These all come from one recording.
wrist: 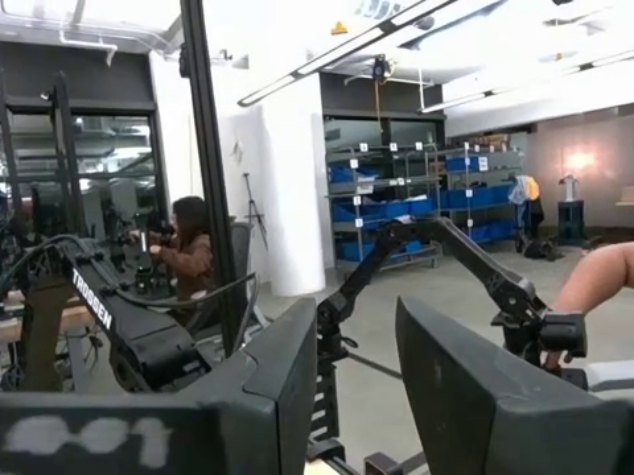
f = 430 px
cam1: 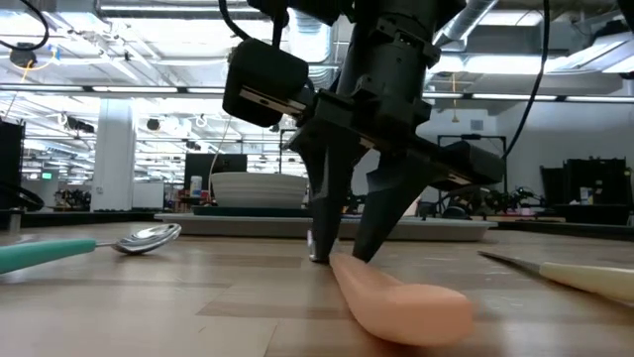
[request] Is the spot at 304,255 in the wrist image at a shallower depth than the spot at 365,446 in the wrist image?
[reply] no
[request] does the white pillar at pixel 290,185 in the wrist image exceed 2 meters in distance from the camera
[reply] yes
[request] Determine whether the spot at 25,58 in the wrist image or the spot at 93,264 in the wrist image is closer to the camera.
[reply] the spot at 93,264 in the wrist image
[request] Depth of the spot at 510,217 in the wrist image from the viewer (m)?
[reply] roughly 5.94 meters
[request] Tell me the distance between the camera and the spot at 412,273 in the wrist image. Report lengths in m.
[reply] roughly 5.75 meters
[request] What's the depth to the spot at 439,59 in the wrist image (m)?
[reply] roughly 5.40 meters
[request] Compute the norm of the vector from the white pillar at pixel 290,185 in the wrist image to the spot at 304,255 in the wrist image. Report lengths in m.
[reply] roughly 0.83 meters
